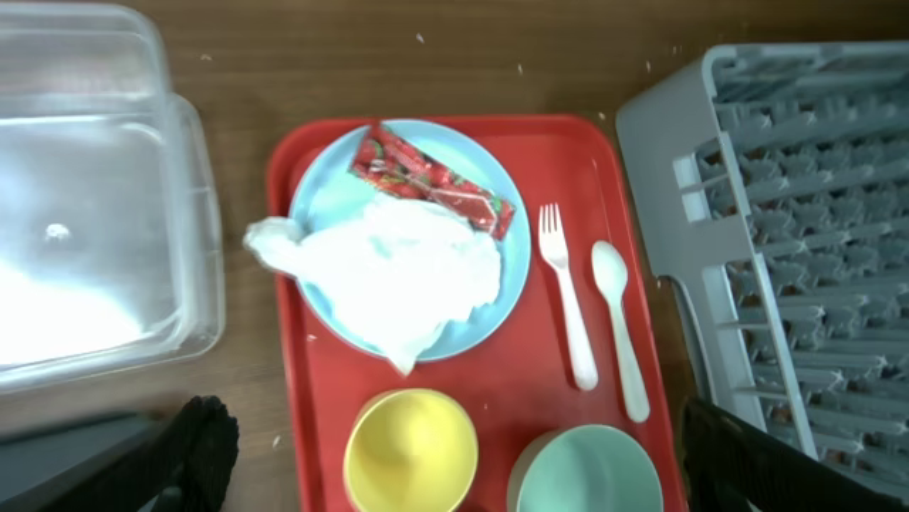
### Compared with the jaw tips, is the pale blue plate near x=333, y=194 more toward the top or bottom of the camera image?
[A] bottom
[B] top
[B] top

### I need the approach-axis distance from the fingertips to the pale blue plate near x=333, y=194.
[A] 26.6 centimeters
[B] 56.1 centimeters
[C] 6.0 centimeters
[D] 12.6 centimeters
[A] 26.6 centimeters

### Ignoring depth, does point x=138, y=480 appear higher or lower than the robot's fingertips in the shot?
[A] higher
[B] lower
[B] lower

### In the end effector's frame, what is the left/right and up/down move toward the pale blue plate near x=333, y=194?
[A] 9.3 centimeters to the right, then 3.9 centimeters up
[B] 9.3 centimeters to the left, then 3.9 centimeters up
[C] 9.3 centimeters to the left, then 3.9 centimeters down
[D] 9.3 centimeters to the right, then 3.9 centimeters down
[C] 9.3 centimeters to the left, then 3.9 centimeters down

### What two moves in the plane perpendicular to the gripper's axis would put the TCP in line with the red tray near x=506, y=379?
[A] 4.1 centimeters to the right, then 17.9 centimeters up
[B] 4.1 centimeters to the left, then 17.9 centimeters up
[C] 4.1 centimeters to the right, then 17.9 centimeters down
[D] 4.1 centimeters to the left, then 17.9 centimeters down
[C] 4.1 centimeters to the right, then 17.9 centimeters down

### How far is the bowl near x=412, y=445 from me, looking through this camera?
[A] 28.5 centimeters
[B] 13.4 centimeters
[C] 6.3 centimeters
[A] 28.5 centimeters

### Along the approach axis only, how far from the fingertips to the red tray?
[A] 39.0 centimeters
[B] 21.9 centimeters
[B] 21.9 centimeters

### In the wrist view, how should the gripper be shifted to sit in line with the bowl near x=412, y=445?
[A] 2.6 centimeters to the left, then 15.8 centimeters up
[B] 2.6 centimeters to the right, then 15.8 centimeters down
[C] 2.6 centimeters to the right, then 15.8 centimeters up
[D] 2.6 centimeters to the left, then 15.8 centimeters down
[D] 2.6 centimeters to the left, then 15.8 centimeters down

